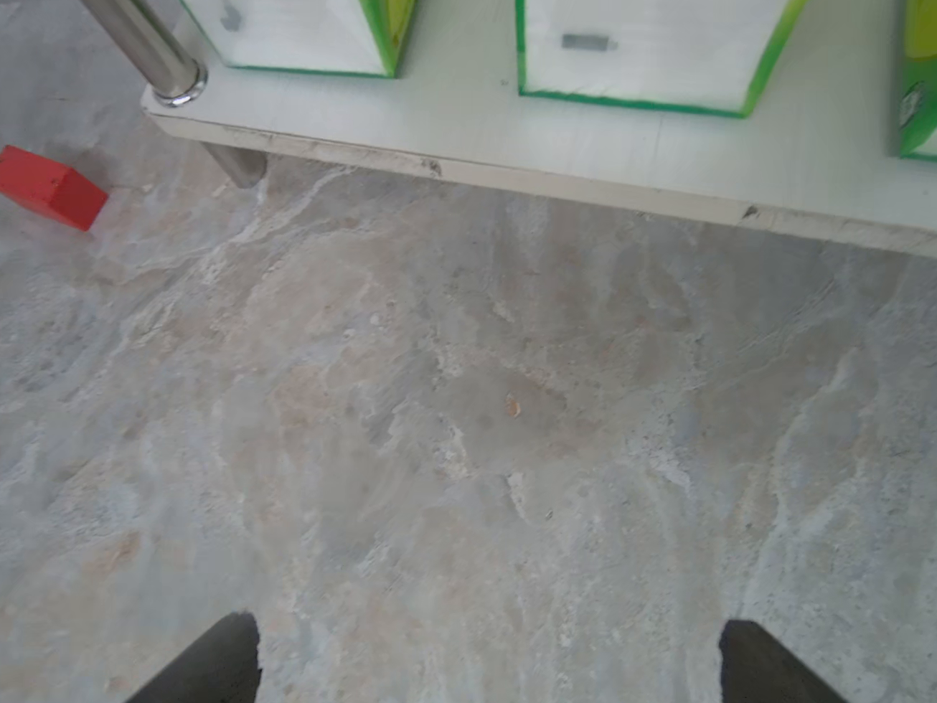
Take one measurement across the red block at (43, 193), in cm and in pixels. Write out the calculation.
Real size ≈ 3.3 cm
Edge pixels: (36, 211), (57, 162)
Size in pixels = √((57 - 36)² + (211 - 162)²) = 53 px
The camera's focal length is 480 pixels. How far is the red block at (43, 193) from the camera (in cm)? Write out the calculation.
Distance = focal length × real size / size in pixels = 480 × 3.3 / 53 = 29.9 cm
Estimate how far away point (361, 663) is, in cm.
23.1
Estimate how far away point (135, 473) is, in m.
0.275
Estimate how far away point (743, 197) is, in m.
0.199
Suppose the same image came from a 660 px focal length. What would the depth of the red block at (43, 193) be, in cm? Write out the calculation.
Distance = focal length × real size / size in pixels = 660 × 3.3 / 53 = 41.1 cm
